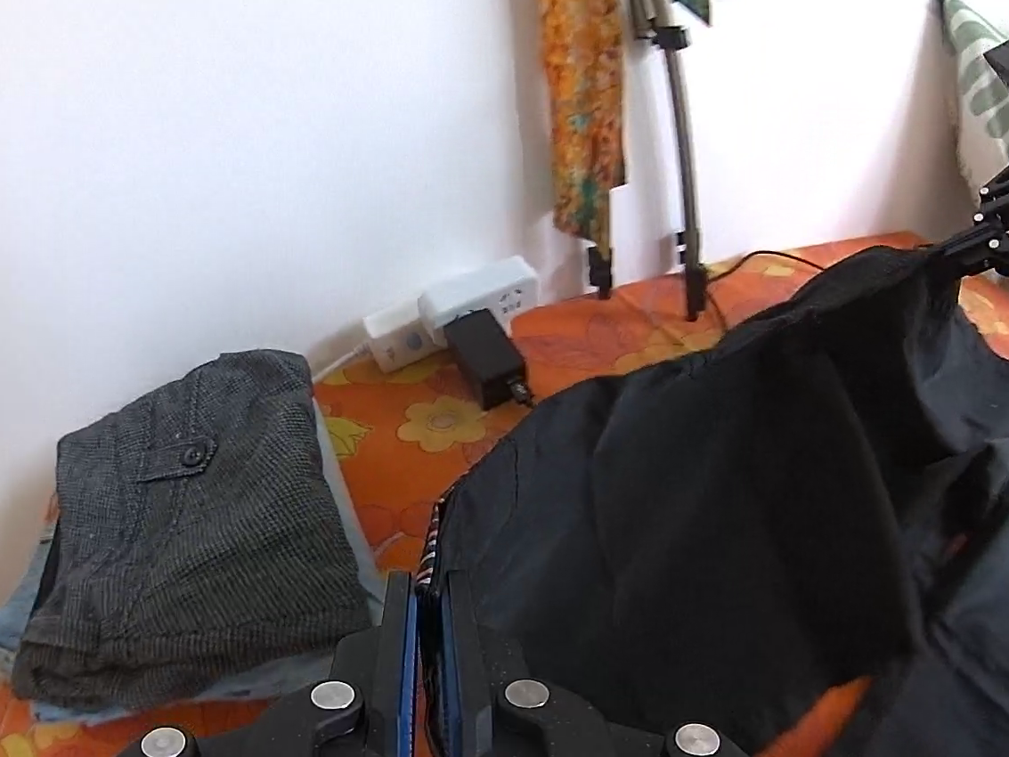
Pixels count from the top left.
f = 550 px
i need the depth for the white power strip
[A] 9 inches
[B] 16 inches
B
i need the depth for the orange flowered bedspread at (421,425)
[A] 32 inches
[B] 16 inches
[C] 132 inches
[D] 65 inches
B
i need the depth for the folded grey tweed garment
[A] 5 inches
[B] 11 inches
B
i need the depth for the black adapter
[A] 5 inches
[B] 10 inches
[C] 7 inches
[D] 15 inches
D
